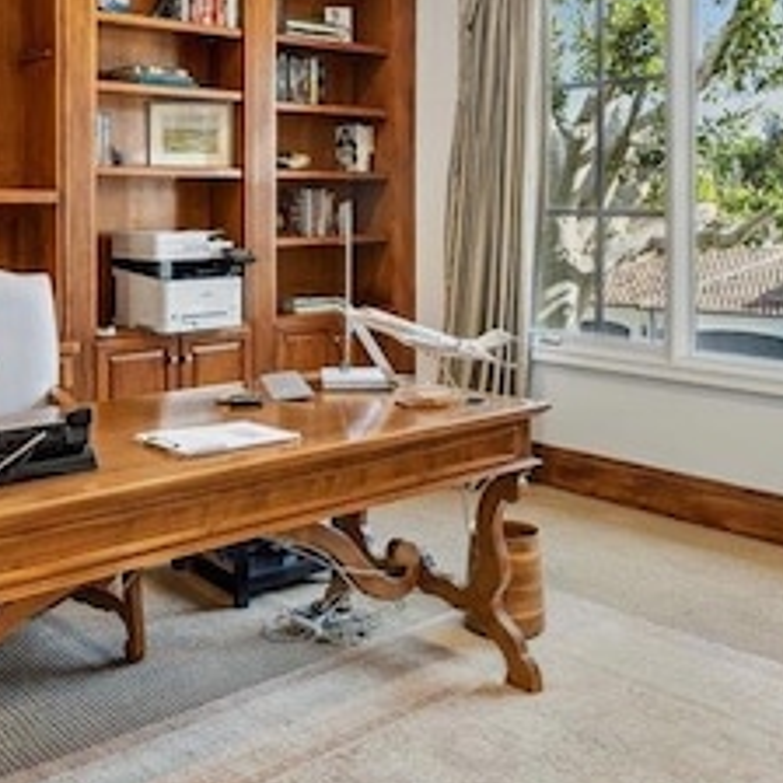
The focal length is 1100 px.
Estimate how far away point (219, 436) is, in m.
2.408
